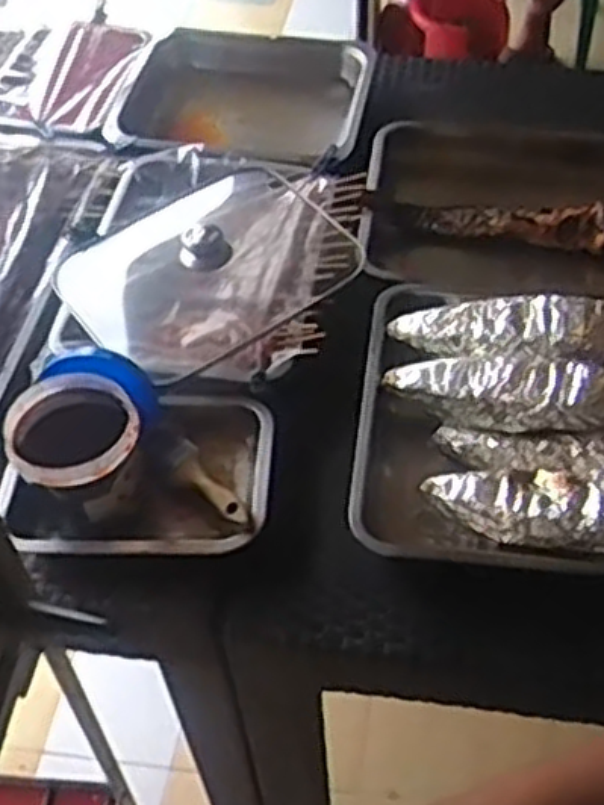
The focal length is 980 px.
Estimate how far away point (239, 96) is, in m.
1.370
